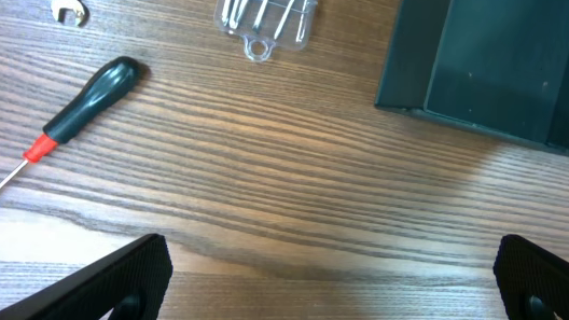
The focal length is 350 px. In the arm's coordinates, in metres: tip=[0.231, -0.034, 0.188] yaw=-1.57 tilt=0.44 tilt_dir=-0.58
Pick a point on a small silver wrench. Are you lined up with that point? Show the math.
Small silver wrench: pixel (66, 1)
Going straight down, the gripper lands at: (273, 144)
Gap right in the image ≈ -0.143 m
Gap up in the image ≈ 0.105 m
Image right, in the arm's axes = (cos(yaw), sin(yaw)) = (cos(-1.57), sin(-1.57)) = (0.001, -1.000)
Image up, in the arm's axes = (-sin(yaw), cos(yaw)) = (1.000, 0.001)
Move = gap right × image right + gap up × image up = -0.143 × (0.001, -1.000) + 0.105 × (1.000, 0.001) = (0.105, 0.143) m
New position = tip + move = (0.231, -0.034) + (0.105, 0.143) = (0.336, 0.109) m
Distance to move = √(0.105² + 0.143²) = 0.177 m
Lined up (within 0.02 m)? 0.177 ≥ 0.02, so no
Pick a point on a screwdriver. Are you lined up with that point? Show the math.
Screwdriver: pixel (113, 81)
Going straight down, the gripper lands at: (273, 144)
Gap right in the image ≈ -0.111 m
Gap up in the image ≈ 0.050 m
Image right, in the arm's axes = (cos(yaw), sin(yaw)) = (cos(-1.57), sin(-1.57)) = (0.001, -1.000)
Image up, in the arm's axes = (-sin(yaw), cos(yaw)) = (1.000, 0.001)
Move = gap right × image right + gap up × image up = -0.111 × (0.001, -1.000) + 0.050 × (1.000, 0.001) = (0.050, 0.111) m
New position = tip + move = (0.231, -0.034) + (0.050, 0.111) = (0.281, 0.077) m
Distance to move = √(0.050² + 0.111²) = 0.122 m
Lined up (within 0.02 m)? 0.122 ≥ 0.02, so no
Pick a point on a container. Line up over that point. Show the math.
Container: pixel (530, 13)
Going straight down, the gripper lands at: (273, 144)
Gap right in the image ≈ 0.252 m
Gap up in the image ≈ 0.125 m
Image right, in the arm's axes = (cos(yaw), sin(yaw)) = (cos(-1.57), sin(-1.57)) = (0.001, -1.000)
Image up, in the arm's axes = (-sin(yaw), cos(yaw)) = (1.000, 0.001)
Move = gap right × image right + gap up × image up = 0.252 × (0.001, -1.000) + 0.125 × (1.000, 0.001) = (0.125, -0.252) m
New position = tip + move = (0.231, -0.034) + (0.125, -0.252) = (0.356, -0.286) m
Distance to move = √(0.125² + (-0.252)²) = 0.281 m
Lined up before the move (within 0.02 m)? 0.281 ≥ 0.02, so no
